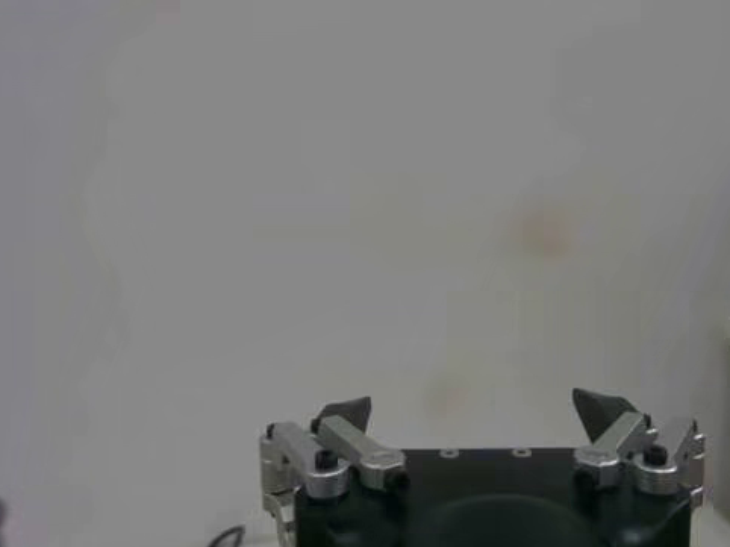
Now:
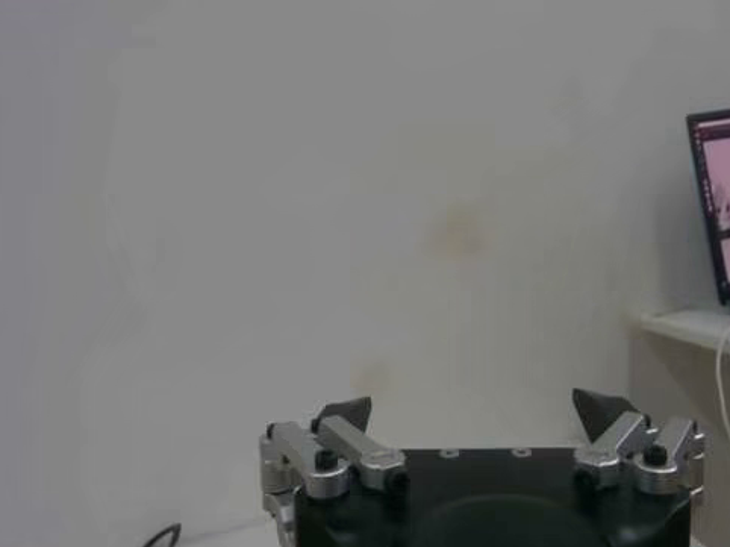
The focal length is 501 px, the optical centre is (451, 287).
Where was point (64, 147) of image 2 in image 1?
[140, 149]
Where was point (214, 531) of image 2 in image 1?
[276, 536]
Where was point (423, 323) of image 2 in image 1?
[493, 331]
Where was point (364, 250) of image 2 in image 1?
[432, 253]
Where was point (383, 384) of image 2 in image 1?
[450, 395]
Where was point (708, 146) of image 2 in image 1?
out of view
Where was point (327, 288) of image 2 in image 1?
[393, 292]
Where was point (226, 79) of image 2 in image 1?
[294, 75]
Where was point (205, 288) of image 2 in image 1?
[270, 290]
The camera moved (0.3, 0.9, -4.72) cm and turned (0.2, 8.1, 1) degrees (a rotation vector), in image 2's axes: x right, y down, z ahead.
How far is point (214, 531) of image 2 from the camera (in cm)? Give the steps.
In image 1: (276, 536)
Lens distortion: small
Corrected for the turn = (276, 536) rotated by (-0.2, -8.1, -1) degrees = (196, 558)
Shift in y = 558 − 531 = 27 px
Pixels from centre = 558 − 287 = 271 px
Depth = (focal length × move down − pixels from centre × move ahead) ÷ shift = (501 × 0.9 − 271 × (-4.72)) ÷ 27 = (450.9 − (-1279.12)) ÷ 27 = 1730.02 ÷ 27 = 64.1 cm
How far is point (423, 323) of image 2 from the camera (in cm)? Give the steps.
In image 1: (493, 331)
Lens distortion: small
Corrected for the turn = (493, 331) rotated by (-0.2, -8.1, -1) degrees = (423, 333)
Shift in y = 333 − 323 = 10 px
Pixels from centre = 333 − 287 = 46 px
Depth = (focal length × move down − pixels from centre × move ahead) ÷ shift = (501 × 0.9 − 46 × (-4.72)) ÷ 10 = (450.9 − (-217.12)) ÷ 10 = 668.02 ÷ 10 = 66.8 cm
